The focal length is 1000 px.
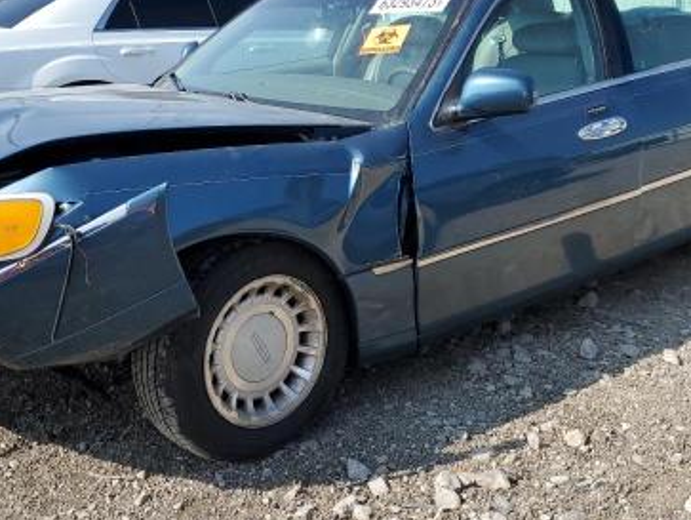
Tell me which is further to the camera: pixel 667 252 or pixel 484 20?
pixel 667 252

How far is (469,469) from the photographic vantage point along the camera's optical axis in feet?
10.9

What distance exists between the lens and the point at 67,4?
7121 millimetres

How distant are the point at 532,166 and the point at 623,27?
98 cm

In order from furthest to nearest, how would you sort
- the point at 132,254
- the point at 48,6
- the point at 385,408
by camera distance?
the point at 48,6, the point at 385,408, the point at 132,254

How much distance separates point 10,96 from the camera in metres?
3.77

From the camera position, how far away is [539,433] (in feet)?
11.7

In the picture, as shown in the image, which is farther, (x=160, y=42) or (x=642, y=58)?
(x=160, y=42)

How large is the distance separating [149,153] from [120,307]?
0.50 metres

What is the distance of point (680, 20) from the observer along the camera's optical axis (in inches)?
186

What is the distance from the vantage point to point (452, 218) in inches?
141

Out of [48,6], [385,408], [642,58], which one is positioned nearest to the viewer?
[385,408]

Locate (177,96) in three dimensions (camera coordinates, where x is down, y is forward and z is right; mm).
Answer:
(-636, 3849, -651)

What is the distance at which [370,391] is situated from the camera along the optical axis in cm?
387

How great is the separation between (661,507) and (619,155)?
160cm

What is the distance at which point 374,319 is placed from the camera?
11.4ft

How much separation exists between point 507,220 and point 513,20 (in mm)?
840

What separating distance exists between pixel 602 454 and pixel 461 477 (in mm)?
512

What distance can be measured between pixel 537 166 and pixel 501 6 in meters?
0.65

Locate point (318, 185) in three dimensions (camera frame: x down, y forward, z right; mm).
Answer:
(-243, 3256, -87)

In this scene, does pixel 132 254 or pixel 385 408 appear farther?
pixel 385 408

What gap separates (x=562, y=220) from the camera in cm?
398

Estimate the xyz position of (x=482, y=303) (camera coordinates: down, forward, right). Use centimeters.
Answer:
(16, 381, 52)
